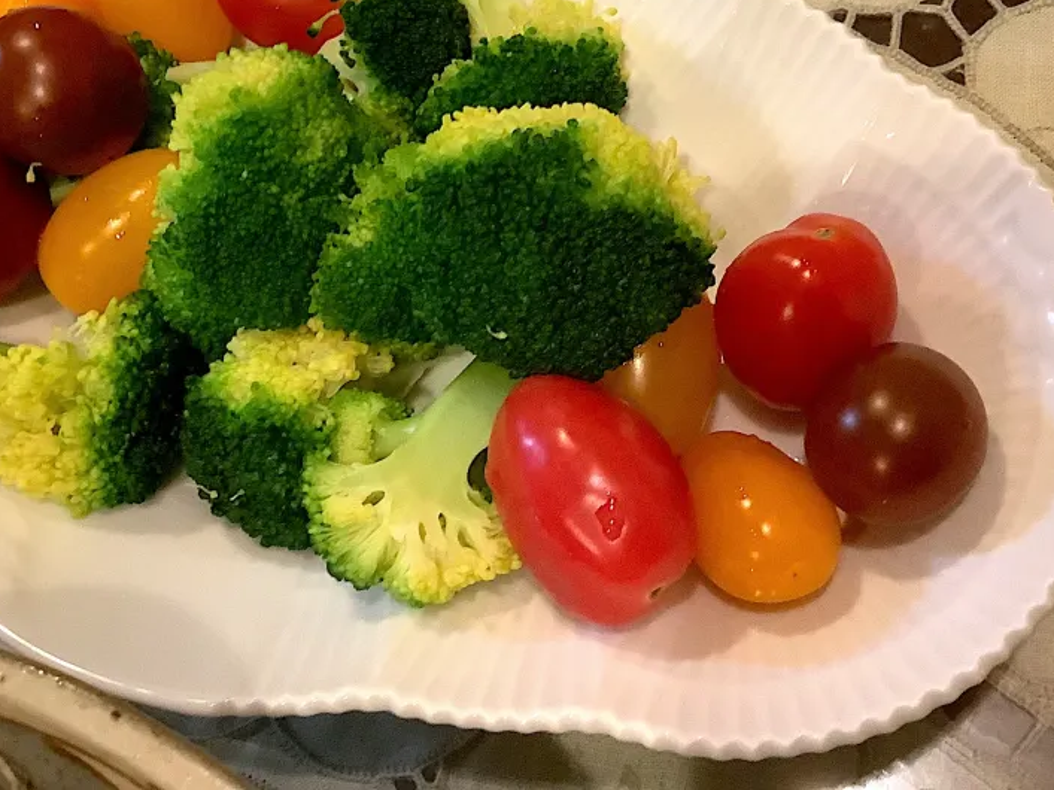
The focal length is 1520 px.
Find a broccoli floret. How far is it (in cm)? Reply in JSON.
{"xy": [522, 242], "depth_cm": 21.0}
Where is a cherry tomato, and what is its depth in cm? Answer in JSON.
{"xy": [591, 498], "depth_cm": 20.3}
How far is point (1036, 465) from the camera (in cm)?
21.2
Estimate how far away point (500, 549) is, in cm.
21.8
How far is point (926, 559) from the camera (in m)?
0.212
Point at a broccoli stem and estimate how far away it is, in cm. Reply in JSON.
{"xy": [452, 410], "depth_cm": 22.5}
